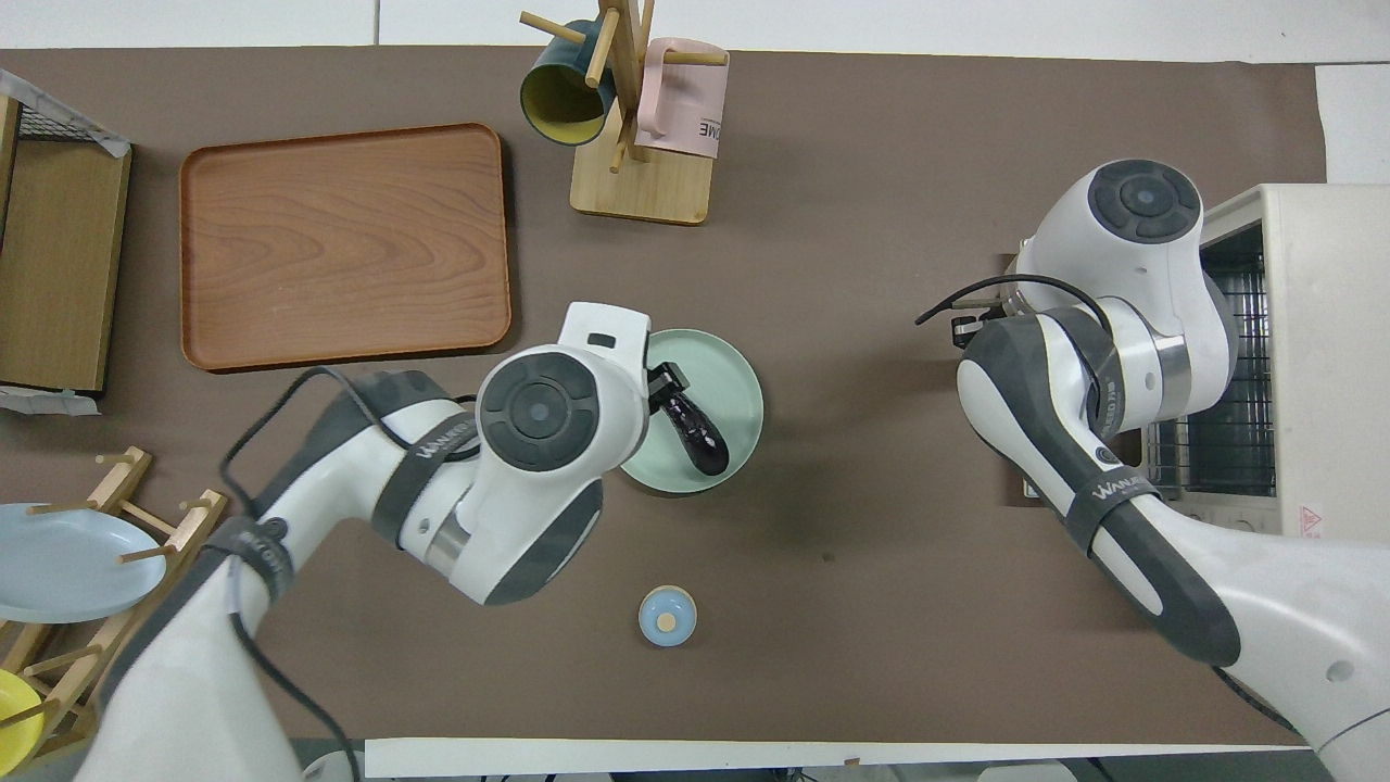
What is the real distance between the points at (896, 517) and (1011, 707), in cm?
24.0
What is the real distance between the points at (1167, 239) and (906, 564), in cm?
47.1
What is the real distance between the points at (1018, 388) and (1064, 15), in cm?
64.3
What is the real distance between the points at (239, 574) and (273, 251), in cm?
58.0
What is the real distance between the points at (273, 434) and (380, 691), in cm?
31.1
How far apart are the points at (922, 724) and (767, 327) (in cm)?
47.3
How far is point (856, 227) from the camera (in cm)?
87.6
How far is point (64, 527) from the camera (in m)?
0.780
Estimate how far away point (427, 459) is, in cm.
45.7
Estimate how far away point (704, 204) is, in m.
0.866
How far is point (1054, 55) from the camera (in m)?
0.886
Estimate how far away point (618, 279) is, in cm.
86.7
